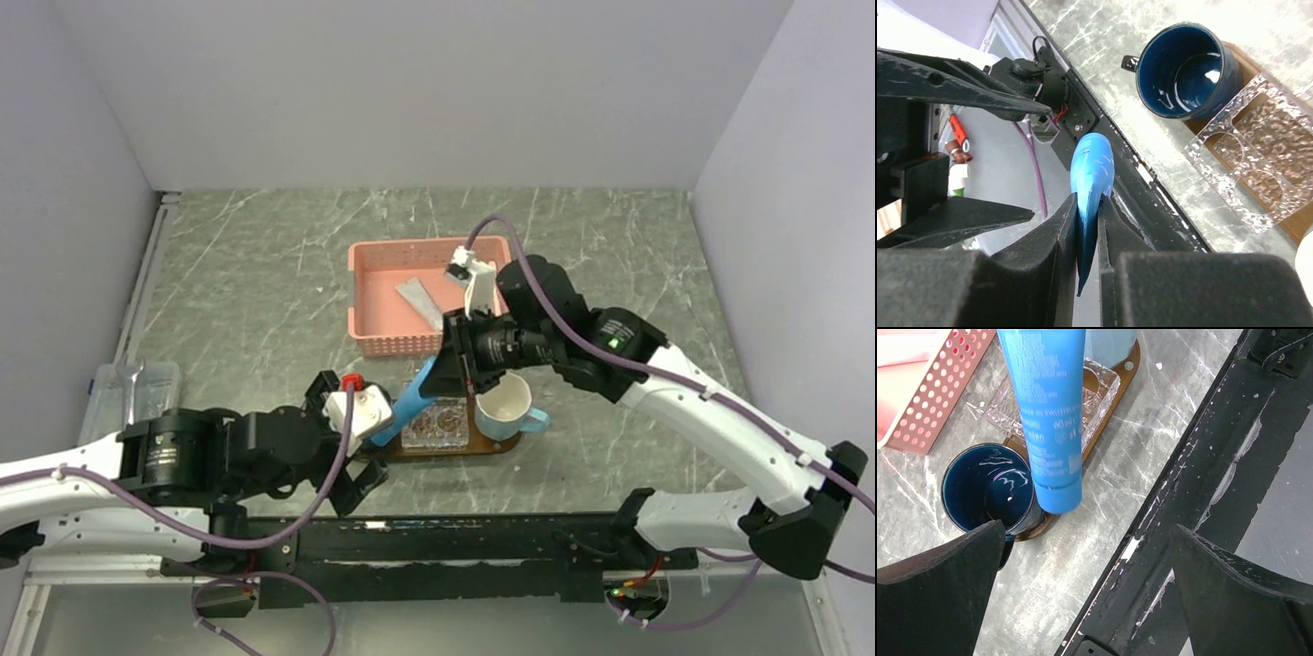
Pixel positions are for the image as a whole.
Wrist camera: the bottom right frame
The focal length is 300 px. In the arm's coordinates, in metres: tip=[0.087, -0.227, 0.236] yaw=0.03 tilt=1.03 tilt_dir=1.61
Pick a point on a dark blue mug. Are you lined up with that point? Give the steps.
Dark blue mug: at (988, 489)
Going straight down, the gripper lands at: (1097, 534)
Offset right in the picture ≈ -0.128 m
Offset up in the picture ≈ 0.050 m
Picture right, in the arm's axes = (cos(yaw), sin(yaw)) = (cos(0.03), sin(0.03)) = (1.000, 0.030)
Picture up, in the arm's axes = (-sin(yaw), cos(yaw)) = (-0.030, 1.000)
Move = offset right × picture right + offset up × picture up = -0.128 × (1.000, 0.030) + 0.050 × (-0.030, 1.000) = (-0.130, 0.046) m
Goal = tip + move = (0.087, -0.227) + (-0.130, 0.046) = (-0.043, -0.181) m
Distance to move = √((-0.130)² + 0.046²) = 0.138 m
Lined up (within 0.02 m)? 0.138 ≥ 0.02, so no
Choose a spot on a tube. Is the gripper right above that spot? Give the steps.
Tube: at (1044, 411)
Going straight down, the gripper lands at: (1097, 534)
Offset right in the picture ≈ -0.017 m
Offset up in the picture ≈ 0.053 m
Picture right, in the arm's axes = (cos(yaw), sin(yaw)) = (cos(0.03), sin(0.03)) = (1.000, 0.030)
Picture up, in the arm's axes = (-sin(yaw), cos(yaw)) = (-0.030, 1.000)
Move = offset right × picture right + offset up × picture up = -0.017 × (1.000, 0.030) + 0.053 × (-0.030, 1.000) = (-0.019, 0.052) m
Goal = tip + move = (0.087, -0.227) + (-0.019, 0.052) = (0.068, -0.175) m
Distance to move = √((-0.019)² + 0.052²) = 0.055 m
Lined up (within 0.02 m)? 0.055 ≥ 0.02, so no
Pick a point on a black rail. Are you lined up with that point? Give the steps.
Black rail: at (1218, 464)
Going straight down, the gripper lands at: (1097, 534)
Offset right in the picture ≈ 0.154 m
Offset up in the picture ≈ 0.088 m
Picture right, in the arm's axes = (cos(yaw), sin(yaw)) = (cos(0.03), sin(0.03)) = (1.000, 0.030)
Picture up, in the arm's axes = (-sin(yaw), cos(yaw)) = (-0.030, 1.000)
Move = offset right × picture right + offset up × picture up = 0.154 × (1.000, 0.030) + 0.088 × (-0.030, 1.000) = (0.151, 0.093) m
Goal = tip + move = (0.087, -0.227) + (0.151, 0.093) = (0.238, -0.134) m
Distance to move = √(0.151² + 0.093²) = 0.177 m
Lined up (within 0.02 m)? 0.177 ≥ 0.02, so no
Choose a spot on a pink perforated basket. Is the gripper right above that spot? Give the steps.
Pink perforated basket: at (925, 404)
Going straight down, the gripper lands at: (1097, 534)
Offset right in the picture ≈ -0.202 m
Offset up in the picture ≈ 0.148 m
Picture right, in the arm's axes = (cos(yaw), sin(yaw)) = (cos(0.03), sin(0.03)) = (1.000, 0.030)
Picture up, in the arm's axes = (-sin(yaw), cos(yaw)) = (-0.030, 1.000)
Move = offset right × picture right + offset up × picture up = -0.202 × (1.000, 0.030) + 0.148 × (-0.030, 1.000) = (-0.206, 0.142) m
Goal = tip + move = (0.087, -0.227) + (-0.206, 0.142) = (-0.119, -0.085) m
Distance to move = √((-0.206)² + 0.142²) = 0.250 m
Lined up (within 0.02 m)? 0.250 ≥ 0.02, so no
